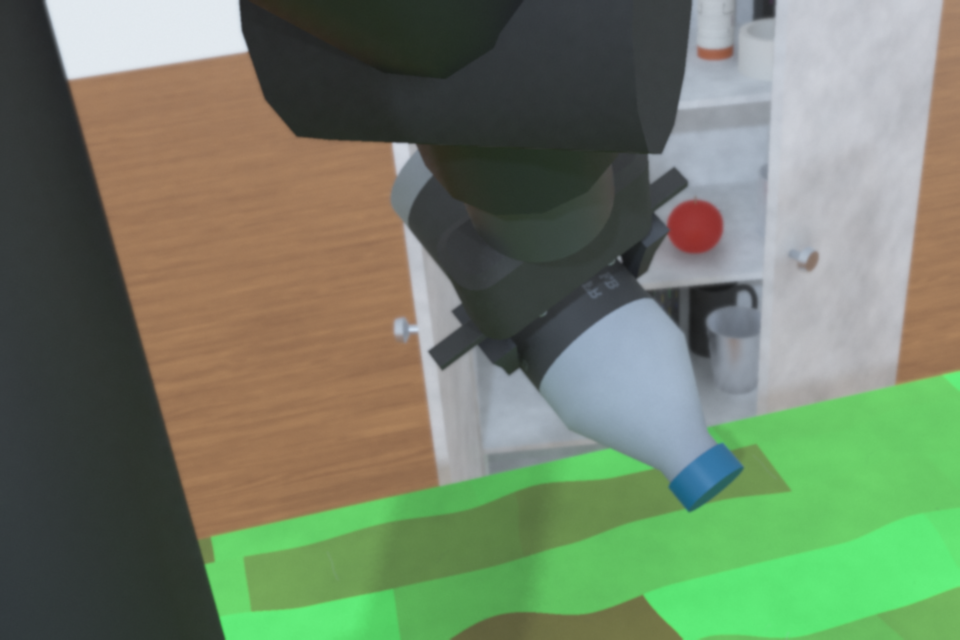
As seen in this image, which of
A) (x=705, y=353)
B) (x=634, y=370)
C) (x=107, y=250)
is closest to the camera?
(x=107, y=250)

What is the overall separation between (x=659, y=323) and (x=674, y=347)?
12 mm

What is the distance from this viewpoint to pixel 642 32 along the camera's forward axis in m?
0.239

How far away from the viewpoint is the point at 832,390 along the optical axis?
4.663ft

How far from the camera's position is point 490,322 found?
16.52 inches

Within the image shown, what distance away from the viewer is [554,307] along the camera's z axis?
0.477 m

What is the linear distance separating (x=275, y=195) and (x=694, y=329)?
5.207 feet

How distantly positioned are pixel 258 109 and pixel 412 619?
3243 mm

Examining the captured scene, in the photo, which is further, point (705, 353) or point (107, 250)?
point (705, 353)

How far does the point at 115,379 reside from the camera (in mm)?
140

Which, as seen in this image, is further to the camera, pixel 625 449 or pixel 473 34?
pixel 625 449

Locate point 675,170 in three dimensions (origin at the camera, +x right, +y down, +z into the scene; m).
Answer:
(0.079, -0.060, 0.455)

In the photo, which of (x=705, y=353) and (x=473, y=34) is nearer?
(x=473, y=34)

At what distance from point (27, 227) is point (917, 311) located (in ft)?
7.558

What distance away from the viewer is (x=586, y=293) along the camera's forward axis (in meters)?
0.476

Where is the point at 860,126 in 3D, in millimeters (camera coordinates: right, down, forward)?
(420, -213, 1244)

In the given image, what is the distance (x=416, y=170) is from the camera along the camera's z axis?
513 mm

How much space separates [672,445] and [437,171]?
19.3 centimetres

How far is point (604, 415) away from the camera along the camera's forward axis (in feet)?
1.542

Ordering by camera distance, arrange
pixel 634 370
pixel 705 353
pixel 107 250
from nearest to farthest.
pixel 107 250
pixel 634 370
pixel 705 353

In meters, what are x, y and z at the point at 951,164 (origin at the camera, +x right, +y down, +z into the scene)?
(1.166, -0.385, 2.791)

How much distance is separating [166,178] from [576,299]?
2861 millimetres

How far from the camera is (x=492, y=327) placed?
425 millimetres
